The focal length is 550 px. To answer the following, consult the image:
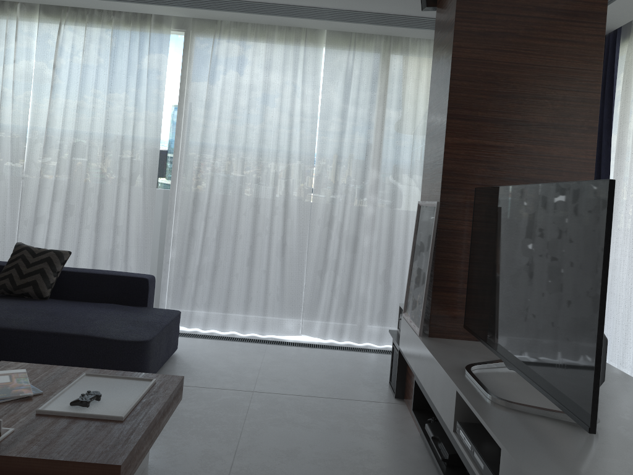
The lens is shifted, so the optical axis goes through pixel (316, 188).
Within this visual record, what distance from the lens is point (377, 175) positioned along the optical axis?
14.8 feet

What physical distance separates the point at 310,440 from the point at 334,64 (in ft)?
9.64

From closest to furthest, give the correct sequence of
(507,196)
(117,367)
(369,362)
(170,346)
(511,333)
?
(511,333) < (507,196) < (117,367) < (170,346) < (369,362)

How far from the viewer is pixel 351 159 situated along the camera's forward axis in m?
4.50

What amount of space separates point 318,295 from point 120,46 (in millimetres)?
2649

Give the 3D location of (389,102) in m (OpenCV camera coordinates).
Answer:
(0.61, -0.72, 4.56)

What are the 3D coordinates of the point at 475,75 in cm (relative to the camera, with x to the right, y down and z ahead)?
(83, -59, 285)

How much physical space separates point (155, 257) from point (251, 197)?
98 centimetres

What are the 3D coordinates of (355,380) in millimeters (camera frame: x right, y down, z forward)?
(254, 1258, 3594)

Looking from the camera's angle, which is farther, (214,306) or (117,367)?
(214,306)

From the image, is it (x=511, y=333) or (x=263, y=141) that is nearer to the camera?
(x=511, y=333)

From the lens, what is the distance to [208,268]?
452 centimetres

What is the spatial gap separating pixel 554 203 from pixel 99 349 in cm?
249

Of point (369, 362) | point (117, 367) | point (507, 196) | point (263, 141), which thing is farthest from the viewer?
point (263, 141)

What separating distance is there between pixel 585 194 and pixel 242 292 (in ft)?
10.8

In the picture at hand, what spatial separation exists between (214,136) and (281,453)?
272 centimetres

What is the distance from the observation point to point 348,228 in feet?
14.9

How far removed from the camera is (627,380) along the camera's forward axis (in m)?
2.35

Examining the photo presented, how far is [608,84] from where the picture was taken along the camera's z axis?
12.9 ft

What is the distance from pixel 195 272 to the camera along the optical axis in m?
4.50

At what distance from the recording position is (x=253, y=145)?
4.55 metres

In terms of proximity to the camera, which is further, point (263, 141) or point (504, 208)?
point (263, 141)

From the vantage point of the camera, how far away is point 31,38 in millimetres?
4550
